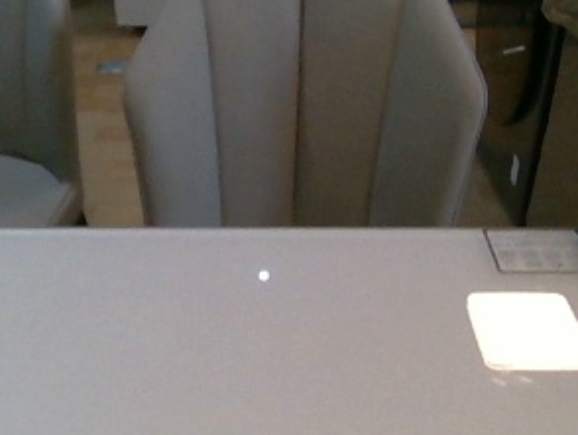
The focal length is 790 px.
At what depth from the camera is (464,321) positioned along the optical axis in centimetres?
70.9

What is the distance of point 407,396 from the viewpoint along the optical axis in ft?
2.049

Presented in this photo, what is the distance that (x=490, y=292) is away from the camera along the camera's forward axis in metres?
0.751

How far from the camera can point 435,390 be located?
24.80 inches

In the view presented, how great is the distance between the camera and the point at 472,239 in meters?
0.846

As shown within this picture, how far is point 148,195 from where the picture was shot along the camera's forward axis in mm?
997

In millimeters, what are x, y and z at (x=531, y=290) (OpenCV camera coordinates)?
(229, 70, 755)

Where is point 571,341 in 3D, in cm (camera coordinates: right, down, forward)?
(24.3, 10.8, 68.8)

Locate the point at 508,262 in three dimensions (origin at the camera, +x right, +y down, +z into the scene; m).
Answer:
(0.218, 0.046, 0.796)

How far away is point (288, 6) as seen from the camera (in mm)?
1016

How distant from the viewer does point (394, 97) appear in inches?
39.75

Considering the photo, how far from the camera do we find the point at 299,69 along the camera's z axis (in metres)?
1.030
